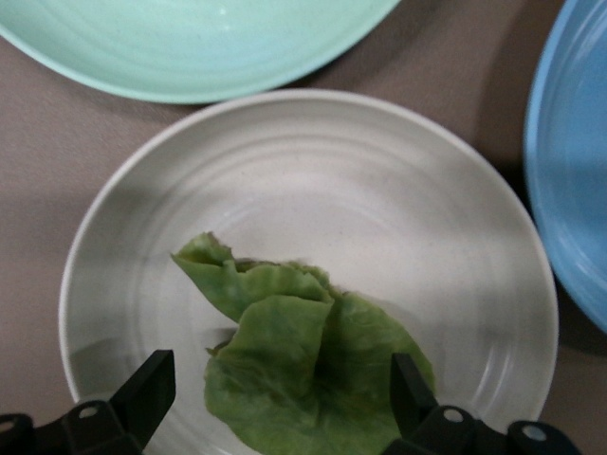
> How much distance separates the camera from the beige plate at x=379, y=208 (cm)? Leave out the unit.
15.5
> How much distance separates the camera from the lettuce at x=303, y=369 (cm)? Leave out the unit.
15.1
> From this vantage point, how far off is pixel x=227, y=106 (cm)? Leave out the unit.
13.0
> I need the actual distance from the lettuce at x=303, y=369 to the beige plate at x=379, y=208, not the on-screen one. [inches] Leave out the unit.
2.9
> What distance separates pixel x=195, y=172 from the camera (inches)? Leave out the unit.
5.9
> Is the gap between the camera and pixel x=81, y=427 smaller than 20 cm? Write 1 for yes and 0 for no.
1
